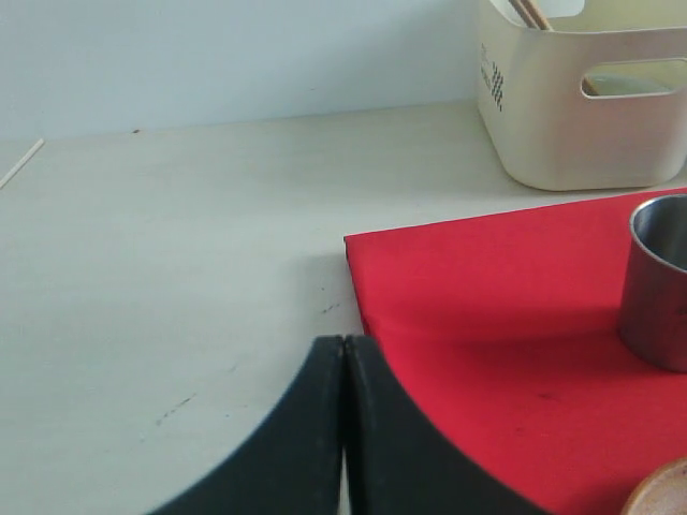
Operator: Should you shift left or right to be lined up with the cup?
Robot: Right
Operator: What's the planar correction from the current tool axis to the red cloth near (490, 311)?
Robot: Right 96 mm, down 98 mm
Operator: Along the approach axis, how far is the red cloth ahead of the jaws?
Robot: 206 mm
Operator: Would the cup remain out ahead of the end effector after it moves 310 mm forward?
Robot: Nope
